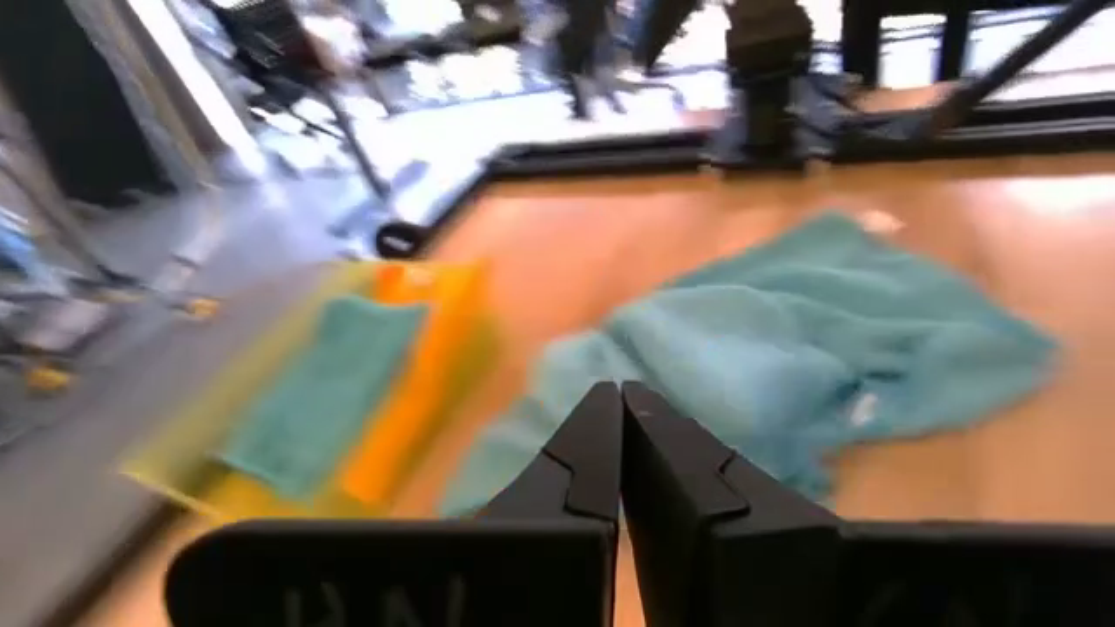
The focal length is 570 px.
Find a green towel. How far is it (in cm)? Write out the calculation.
Location: (300, 427)
Edges: (260, 480), (390, 307)
Span in pixels = sqrt((390 - 260)^2 + (480 - 307)^2) = 216 px
Real span ≈ 15.5 cm
Depth = focal length * real span / span in pixels = 570 * 15.5 / 216 = 40.9 cm
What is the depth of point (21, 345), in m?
2.79
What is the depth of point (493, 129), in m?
3.66
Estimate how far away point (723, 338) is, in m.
0.37
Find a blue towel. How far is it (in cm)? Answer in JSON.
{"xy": [823, 345], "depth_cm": 37.6}
